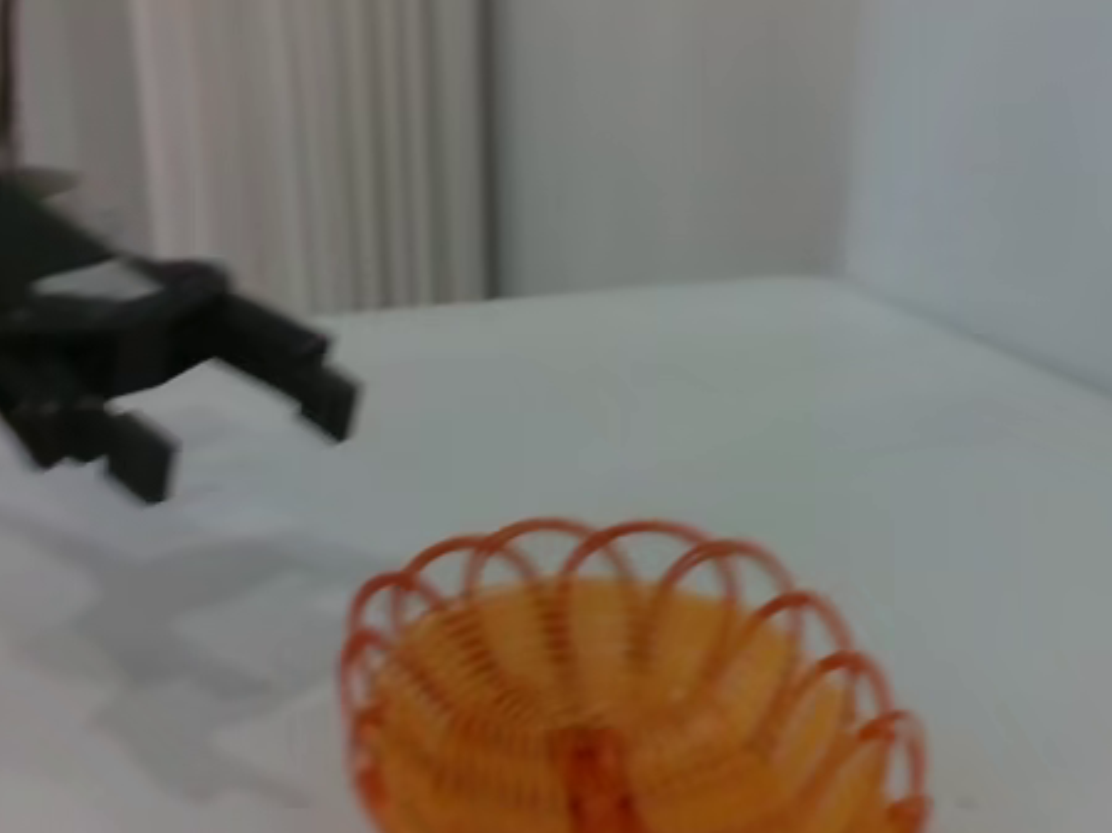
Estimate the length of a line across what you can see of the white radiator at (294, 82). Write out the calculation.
Actual span ≈ 38.2 cm
Opposite edges: (145, 87), (481, 78)
Span in pixels = √((481 - 145)² + (87 - 78)²) = 336 px
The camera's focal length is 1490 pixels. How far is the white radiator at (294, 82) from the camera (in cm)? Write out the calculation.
Depth = focal length × actual span / span in pixels = 1490 × 38.2 / 336 = 169.4 cm
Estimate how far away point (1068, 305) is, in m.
0.684
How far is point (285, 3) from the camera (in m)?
1.672
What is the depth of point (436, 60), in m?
1.729
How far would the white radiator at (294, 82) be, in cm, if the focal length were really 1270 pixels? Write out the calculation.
Depth = focal length × actual span / span in pixels = 1270 × 38.2 / 336 = 144.4 cm
